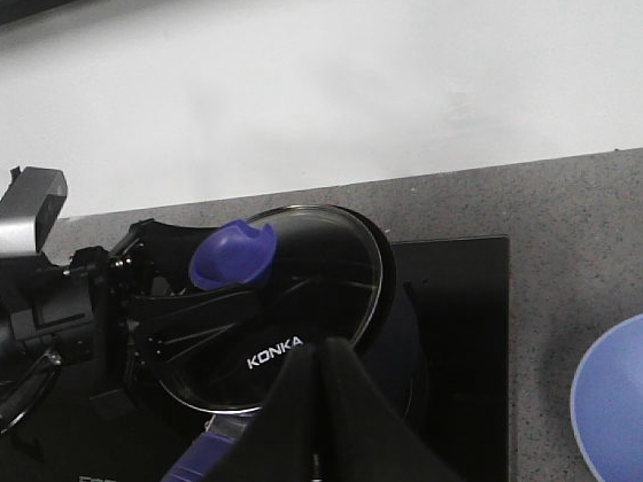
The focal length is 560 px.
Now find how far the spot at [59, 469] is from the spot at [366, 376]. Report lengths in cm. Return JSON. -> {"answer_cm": 57.4}
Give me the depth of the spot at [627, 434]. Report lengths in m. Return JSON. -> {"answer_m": 0.388}
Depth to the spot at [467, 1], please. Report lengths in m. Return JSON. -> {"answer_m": 0.480}
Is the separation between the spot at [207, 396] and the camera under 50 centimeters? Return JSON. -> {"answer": true}
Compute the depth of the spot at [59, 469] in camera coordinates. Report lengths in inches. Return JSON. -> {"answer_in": 22.2}
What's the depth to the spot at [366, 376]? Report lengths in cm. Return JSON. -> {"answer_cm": 9.7}
